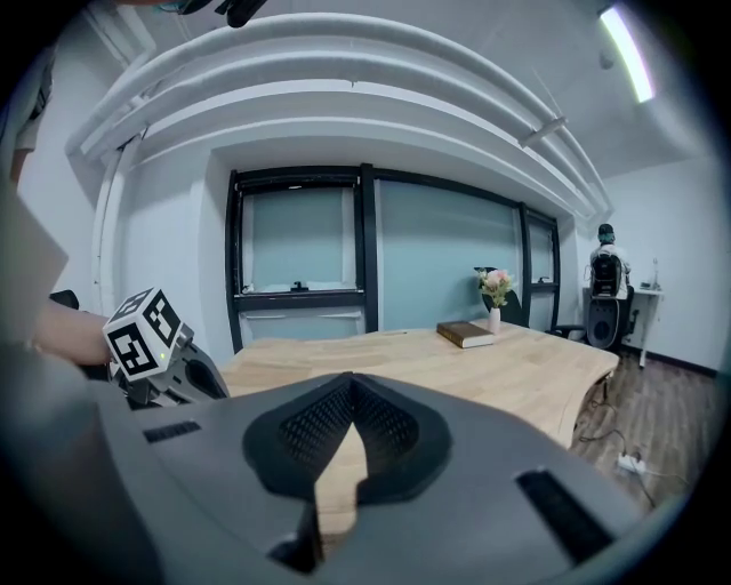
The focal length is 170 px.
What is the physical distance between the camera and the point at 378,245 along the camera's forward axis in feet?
3.67

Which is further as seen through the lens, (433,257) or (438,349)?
(433,257)

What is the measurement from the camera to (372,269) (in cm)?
103.2

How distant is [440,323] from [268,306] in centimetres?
96.2

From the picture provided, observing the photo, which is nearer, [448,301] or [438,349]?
[438,349]

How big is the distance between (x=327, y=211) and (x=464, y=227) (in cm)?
106.9

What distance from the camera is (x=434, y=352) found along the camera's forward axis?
22.51 inches

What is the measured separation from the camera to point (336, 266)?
110.2cm

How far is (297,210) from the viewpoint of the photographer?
3.368 feet

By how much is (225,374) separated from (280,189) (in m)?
1.04

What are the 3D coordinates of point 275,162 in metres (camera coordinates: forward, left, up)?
(0.857, 0.524, 0.800)

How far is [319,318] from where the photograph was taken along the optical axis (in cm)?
108.4

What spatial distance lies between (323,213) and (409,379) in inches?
41.29

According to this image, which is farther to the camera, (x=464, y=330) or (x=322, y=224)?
(x=322, y=224)

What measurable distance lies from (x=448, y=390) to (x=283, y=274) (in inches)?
41.30

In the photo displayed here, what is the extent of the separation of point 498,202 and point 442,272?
95.7 cm

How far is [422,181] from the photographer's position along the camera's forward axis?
109.3cm

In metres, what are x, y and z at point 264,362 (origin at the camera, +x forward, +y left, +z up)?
(0.515, 0.325, -0.242)

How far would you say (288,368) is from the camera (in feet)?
1.62

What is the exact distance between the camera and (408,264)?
46.02 inches

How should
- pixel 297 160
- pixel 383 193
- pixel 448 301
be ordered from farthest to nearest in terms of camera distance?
pixel 448 301 → pixel 383 193 → pixel 297 160

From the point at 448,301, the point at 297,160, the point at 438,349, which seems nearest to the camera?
the point at 438,349

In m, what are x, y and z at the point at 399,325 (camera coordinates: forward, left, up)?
(1.194, -0.276, -0.239)
